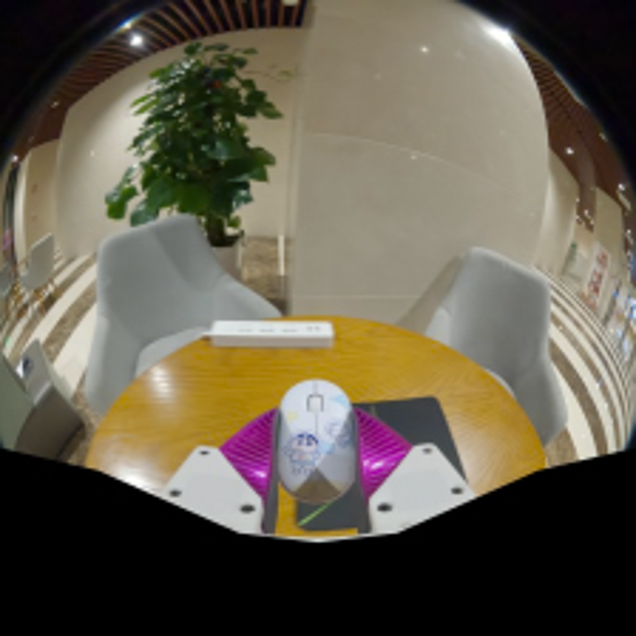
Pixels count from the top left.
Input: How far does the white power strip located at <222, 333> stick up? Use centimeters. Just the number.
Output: 3.2
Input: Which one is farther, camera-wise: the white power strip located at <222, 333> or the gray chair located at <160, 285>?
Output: gray chair
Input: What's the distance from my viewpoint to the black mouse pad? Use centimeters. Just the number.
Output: 35.0
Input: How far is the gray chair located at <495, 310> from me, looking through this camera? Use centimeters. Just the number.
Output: 85.8
